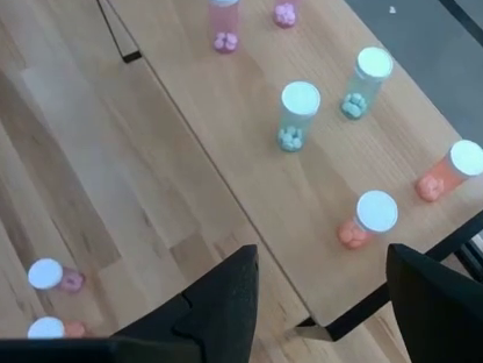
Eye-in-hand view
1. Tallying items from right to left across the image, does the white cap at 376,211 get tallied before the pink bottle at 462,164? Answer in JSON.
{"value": "no"}
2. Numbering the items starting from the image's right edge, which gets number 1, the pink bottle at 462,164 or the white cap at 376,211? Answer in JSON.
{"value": "the pink bottle"}
